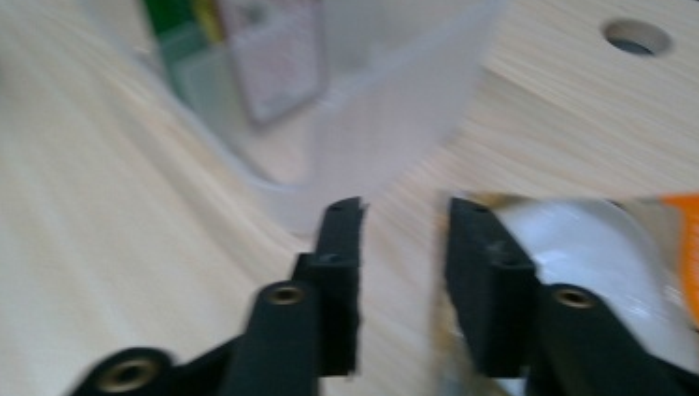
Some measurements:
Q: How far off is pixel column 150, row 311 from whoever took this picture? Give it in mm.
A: Approximately 185 mm.
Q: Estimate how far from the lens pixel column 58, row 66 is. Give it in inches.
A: Approximately 11.4 in.
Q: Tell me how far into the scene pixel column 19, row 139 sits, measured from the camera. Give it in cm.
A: Approximately 25.1 cm.
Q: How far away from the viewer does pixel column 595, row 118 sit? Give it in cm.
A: Approximately 24.5 cm.
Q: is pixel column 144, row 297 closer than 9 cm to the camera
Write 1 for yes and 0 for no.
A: 0
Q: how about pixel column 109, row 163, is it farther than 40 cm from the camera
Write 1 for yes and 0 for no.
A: 0
